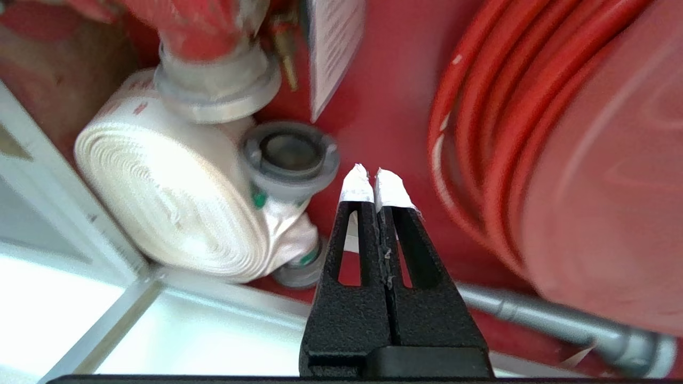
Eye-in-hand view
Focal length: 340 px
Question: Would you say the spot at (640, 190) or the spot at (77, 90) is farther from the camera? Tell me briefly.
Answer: The spot at (77, 90).

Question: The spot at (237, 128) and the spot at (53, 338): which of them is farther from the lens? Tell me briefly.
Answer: The spot at (53, 338) is further.

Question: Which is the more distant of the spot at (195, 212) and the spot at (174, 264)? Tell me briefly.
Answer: The spot at (174, 264) is more distant.

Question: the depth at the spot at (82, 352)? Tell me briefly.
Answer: The depth is 413 millimeters.

